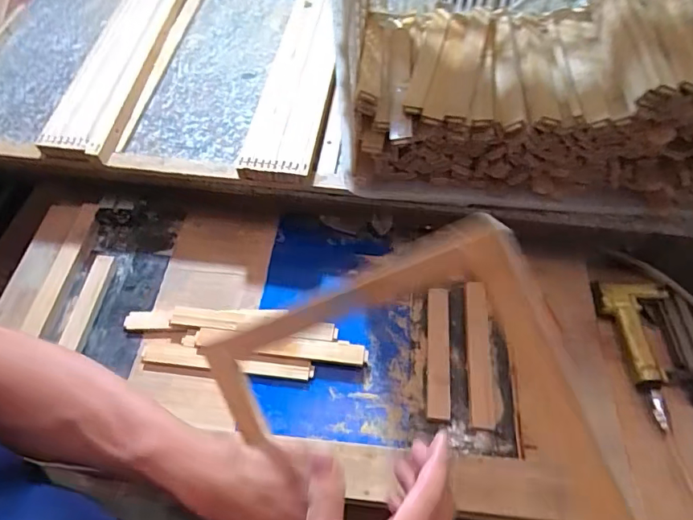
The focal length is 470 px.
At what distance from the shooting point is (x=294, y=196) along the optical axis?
2.474 feet

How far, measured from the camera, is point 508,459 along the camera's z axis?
0.611 meters

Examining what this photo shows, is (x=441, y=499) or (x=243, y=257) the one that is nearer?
(x=441, y=499)

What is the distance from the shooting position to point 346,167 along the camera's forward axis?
680mm

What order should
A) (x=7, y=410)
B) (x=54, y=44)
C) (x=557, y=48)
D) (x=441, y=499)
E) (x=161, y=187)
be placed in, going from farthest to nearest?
(x=54, y=44) > (x=161, y=187) > (x=557, y=48) > (x=7, y=410) > (x=441, y=499)

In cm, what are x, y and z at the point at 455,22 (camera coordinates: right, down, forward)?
(16.2, -35.1, 70.1)

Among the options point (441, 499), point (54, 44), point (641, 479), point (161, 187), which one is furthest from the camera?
point (54, 44)

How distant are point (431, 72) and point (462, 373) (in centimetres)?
43.0

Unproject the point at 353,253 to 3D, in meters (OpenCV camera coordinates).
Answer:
(0.011, -0.011, 0.795)

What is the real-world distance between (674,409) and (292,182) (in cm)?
63.9

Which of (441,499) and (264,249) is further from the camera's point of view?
(264,249)

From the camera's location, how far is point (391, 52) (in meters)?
0.763

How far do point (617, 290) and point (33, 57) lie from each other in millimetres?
1132

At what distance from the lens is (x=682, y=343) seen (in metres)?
0.733

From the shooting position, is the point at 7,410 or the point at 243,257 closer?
the point at 7,410

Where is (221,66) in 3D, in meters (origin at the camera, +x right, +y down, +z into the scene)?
(-0.235, -0.363, 0.888)

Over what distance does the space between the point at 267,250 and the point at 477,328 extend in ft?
1.218

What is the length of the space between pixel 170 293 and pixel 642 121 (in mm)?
717

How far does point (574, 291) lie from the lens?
765 millimetres

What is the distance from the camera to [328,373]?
2.244 ft

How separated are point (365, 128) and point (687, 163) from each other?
1.474 ft

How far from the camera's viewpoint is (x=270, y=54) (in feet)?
2.967

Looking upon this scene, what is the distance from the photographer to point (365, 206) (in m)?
0.748
